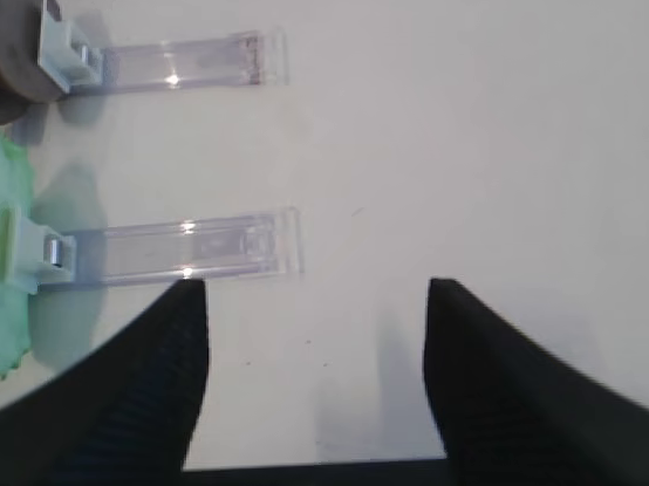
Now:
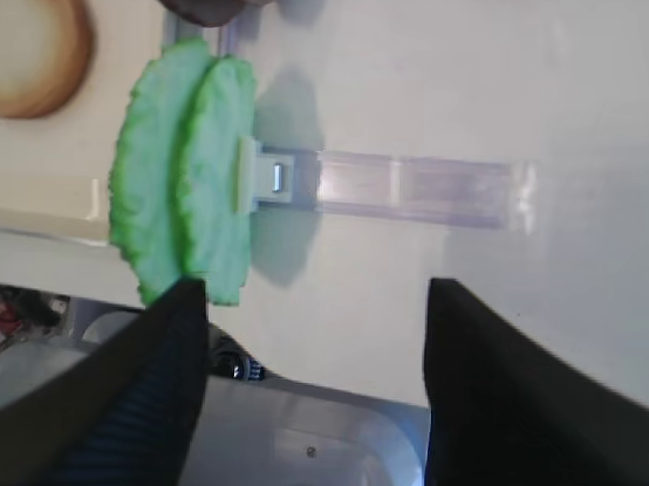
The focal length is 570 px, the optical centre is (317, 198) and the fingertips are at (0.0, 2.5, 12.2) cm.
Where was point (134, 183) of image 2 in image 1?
out of view
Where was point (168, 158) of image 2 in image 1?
out of view
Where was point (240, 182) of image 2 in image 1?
[8, 249]
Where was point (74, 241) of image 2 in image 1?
out of view
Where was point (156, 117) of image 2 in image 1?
out of view
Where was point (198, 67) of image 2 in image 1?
out of view
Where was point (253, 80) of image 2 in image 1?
[29, 166]
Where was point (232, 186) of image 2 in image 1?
out of view
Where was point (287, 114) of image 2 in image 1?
[70, 203]
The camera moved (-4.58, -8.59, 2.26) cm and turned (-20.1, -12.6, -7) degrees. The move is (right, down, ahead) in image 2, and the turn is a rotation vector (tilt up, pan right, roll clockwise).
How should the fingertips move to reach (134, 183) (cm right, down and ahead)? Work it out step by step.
In image 1: out of view, so can't triangulate
Estimated depth ≈ 20.1 cm
Right of the camera = (x − centre x) × depth / focal length = (134 − 317) × 20.1 / 570 = -6.5 cm
Down from the camera = (y − centre y) × depth / focal length = (183 − 198) × 20.1 / 570 = -0.5 cm
From the fingertips = (right, down, depth) − fingertips = (-6.5, -0.5, 20.1) − (0.0, 2.5, 12.2) = (-6.5, -3.0, 7.9) cm
If I closed now, would that point be between the fingertips? no
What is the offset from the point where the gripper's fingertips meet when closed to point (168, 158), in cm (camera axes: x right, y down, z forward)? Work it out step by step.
In image 1: out of view, so can't triangulate
Estimated depth ≈ 22.0 cm
Right of the camera = (x − centre x) × depth / focal length = (168 − 317) × 22.0 / 570 = -5.8 cm
Down from the camera = (y − centre y) × depth / focal length = (158 − 198) × 22.0 / 570 = -1.5 cm
From the fingertips = (right, down, depth) − fingertips = (-5.8, -1.5, 22.0) − (0.0, 2.5, 12.2) = (-5.8, -4.0, 9.8) cm
If I closed now, would that point be between the fingertips? no
